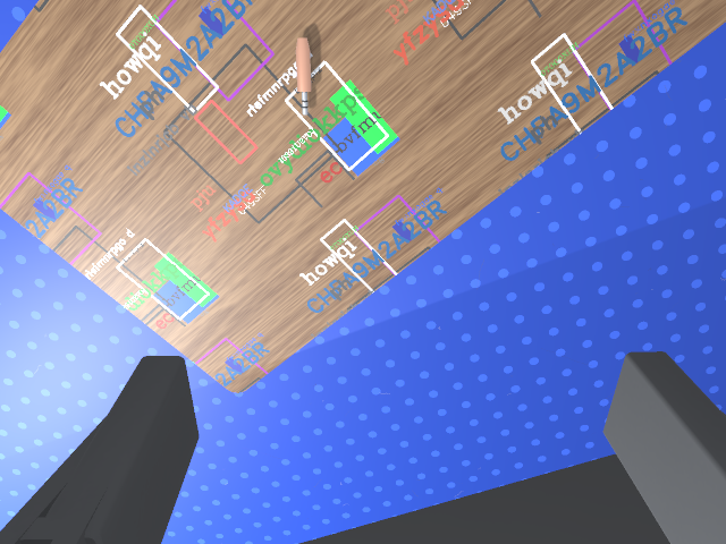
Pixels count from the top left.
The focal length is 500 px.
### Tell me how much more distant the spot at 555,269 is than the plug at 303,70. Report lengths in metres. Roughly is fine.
0.07 m.

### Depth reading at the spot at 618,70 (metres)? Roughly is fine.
0.31 m.

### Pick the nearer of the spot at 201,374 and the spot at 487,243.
The spot at 487,243.

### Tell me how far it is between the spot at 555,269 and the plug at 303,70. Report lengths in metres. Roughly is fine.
0.22 m.

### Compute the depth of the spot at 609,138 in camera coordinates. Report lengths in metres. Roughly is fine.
0.33 m.

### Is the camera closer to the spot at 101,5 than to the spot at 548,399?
Yes.

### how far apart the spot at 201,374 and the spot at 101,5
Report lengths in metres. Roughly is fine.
0.27 m.

